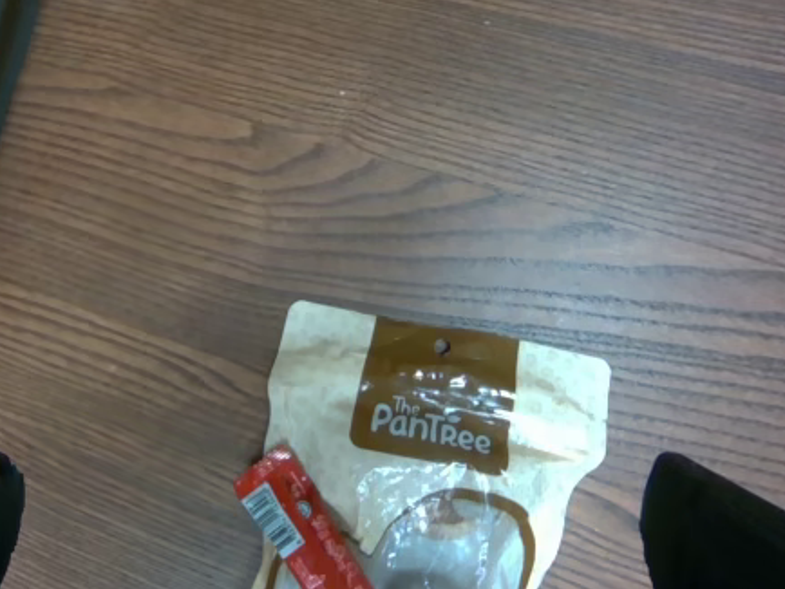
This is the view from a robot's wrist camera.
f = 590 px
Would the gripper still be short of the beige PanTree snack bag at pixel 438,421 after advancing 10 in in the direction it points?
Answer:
No
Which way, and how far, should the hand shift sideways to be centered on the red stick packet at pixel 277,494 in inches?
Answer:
0.8 in left
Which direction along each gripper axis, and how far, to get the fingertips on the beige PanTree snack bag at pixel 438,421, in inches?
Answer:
2.2 in right / 4.3 in down / 5.8 in forward
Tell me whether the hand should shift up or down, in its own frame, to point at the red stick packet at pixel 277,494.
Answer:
Down
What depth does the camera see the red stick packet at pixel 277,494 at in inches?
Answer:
10.9 in
